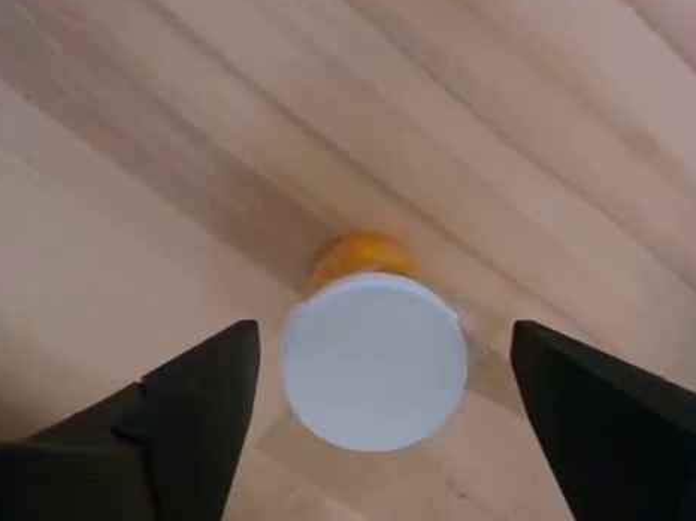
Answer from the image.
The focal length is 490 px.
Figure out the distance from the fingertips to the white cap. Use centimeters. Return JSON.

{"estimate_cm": 1.2}

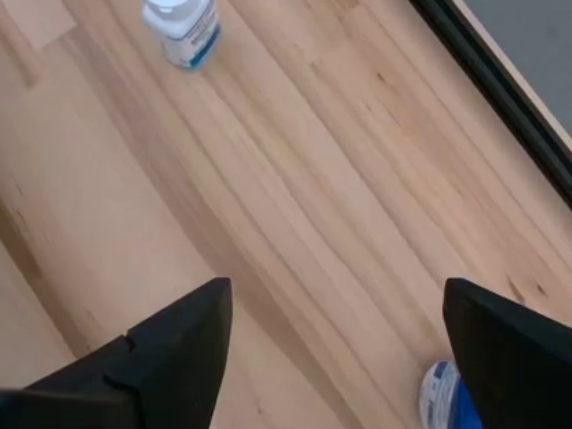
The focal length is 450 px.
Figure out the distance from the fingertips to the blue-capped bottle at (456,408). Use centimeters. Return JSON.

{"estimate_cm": 22.2}

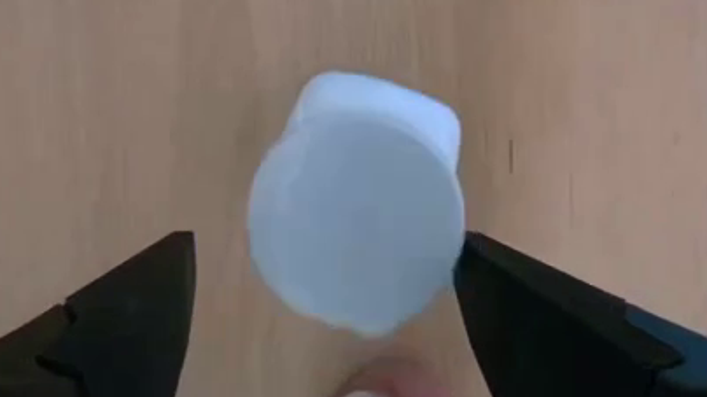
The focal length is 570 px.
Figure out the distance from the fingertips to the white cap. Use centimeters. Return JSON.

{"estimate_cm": 1.1}

